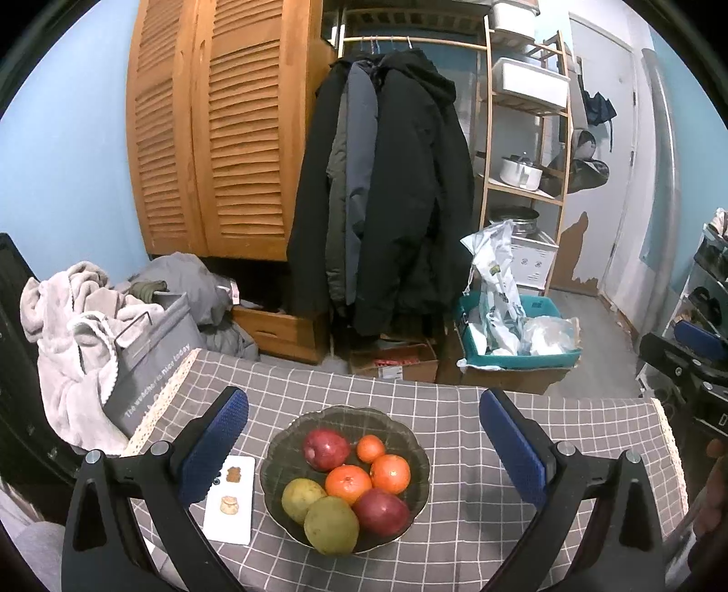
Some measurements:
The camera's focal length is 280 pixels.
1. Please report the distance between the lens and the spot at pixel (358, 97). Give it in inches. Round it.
~20 in
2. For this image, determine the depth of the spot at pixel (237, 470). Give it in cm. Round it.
~36 cm
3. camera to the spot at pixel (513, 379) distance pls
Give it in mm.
~642 mm
